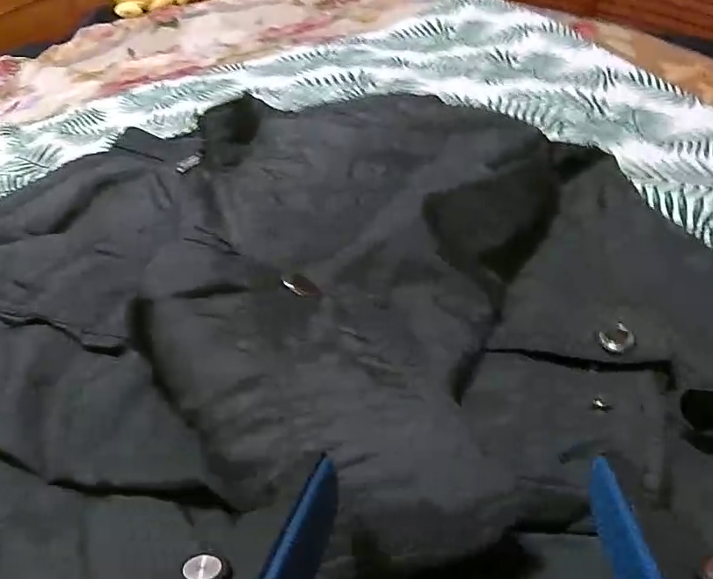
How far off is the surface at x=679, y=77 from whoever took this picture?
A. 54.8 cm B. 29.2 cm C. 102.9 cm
A. 54.8 cm
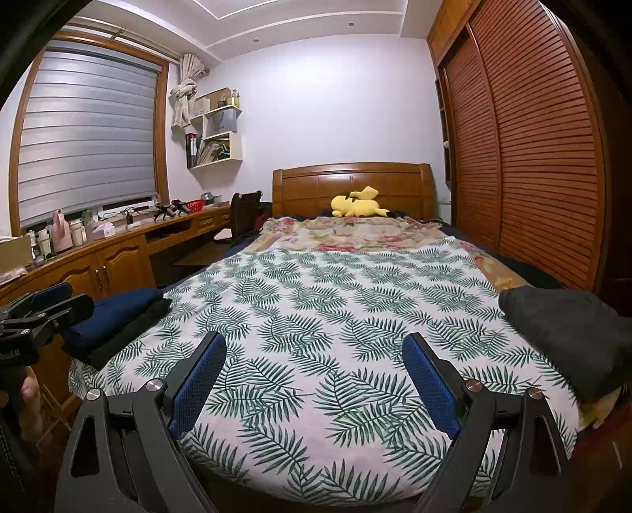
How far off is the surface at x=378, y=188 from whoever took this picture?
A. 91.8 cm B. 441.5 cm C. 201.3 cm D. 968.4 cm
C. 201.3 cm
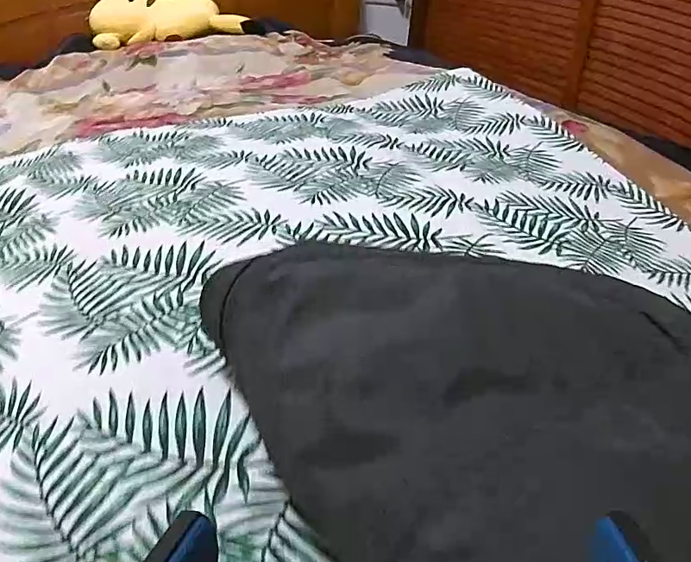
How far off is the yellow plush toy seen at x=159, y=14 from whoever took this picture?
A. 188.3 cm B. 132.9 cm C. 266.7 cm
B. 132.9 cm
